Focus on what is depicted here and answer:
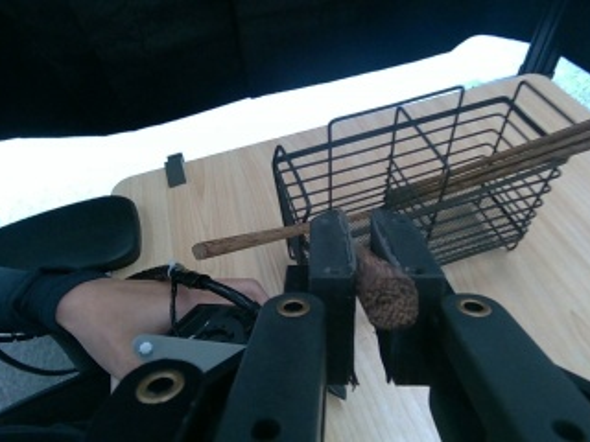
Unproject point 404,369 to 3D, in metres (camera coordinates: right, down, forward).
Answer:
(0.023, 0.031, 0.083)

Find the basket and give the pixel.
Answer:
[421, 175]

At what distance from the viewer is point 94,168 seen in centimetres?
139.1

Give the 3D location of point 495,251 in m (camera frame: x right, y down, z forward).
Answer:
(0.195, 0.030, 0.376)

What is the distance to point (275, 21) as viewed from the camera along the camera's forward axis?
1153 mm

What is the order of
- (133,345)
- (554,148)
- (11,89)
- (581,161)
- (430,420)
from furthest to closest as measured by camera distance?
(11,89)
(581,161)
(430,420)
(554,148)
(133,345)

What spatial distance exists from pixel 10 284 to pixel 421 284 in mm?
335

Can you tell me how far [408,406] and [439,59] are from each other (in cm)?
145.4

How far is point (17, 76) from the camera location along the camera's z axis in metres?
1.060

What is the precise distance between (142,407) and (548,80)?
65.3 centimetres

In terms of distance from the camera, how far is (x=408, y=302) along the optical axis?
78 millimetres

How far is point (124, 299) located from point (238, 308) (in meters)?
0.086

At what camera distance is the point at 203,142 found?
139.7cm

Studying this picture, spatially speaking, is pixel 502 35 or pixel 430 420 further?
pixel 502 35

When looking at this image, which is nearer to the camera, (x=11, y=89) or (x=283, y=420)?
(x=283, y=420)

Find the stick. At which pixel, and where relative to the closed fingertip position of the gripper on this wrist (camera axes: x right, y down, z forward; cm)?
(247,242), offset (-3.8, 0.3, 7.6)

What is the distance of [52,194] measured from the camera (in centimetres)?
141.3

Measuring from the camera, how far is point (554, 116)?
0.490 metres

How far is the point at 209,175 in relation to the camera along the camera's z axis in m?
0.486
